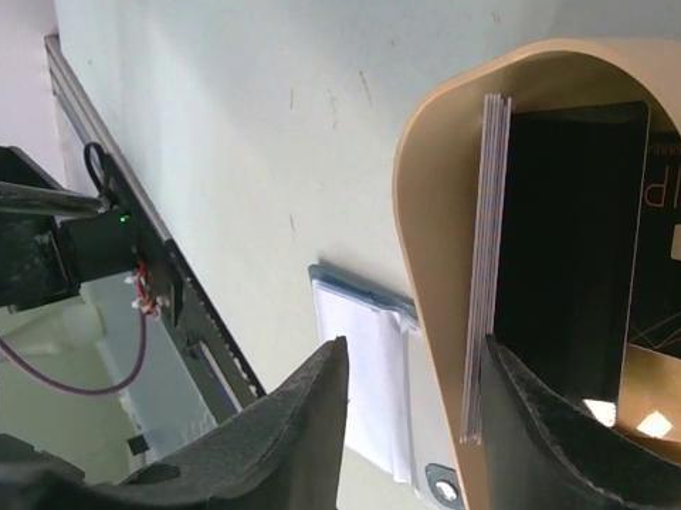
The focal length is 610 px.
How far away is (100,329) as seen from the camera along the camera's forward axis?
102.5 cm

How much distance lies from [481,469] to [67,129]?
0.772 meters

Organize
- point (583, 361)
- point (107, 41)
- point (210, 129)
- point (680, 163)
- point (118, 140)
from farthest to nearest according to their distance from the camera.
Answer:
point (118, 140), point (107, 41), point (210, 129), point (583, 361), point (680, 163)

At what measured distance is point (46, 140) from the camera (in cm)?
87.6

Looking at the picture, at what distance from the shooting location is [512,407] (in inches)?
3.81

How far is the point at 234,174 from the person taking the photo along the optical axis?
408 millimetres

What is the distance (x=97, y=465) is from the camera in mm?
1643

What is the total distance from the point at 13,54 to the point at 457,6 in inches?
28.71

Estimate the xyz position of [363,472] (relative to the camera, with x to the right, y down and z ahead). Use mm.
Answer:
(15, 131, 362)

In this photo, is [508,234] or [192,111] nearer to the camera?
[508,234]

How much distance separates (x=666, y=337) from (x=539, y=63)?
71mm

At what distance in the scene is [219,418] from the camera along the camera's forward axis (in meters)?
0.574

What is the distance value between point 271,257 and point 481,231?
254 millimetres

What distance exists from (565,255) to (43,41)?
80.0 cm

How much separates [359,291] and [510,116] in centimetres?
16.6

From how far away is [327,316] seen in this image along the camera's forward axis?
13.13 inches

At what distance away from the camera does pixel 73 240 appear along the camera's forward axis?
1.928 feet

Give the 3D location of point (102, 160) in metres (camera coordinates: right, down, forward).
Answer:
(-0.229, -0.091, 0.637)

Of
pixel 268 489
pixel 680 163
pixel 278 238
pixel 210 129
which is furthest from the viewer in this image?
pixel 210 129

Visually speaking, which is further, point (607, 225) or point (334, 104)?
point (334, 104)

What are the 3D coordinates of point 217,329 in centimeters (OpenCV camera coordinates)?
(-10.0, 6.2, 52.3)

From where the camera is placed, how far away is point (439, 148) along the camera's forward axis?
0.162 m
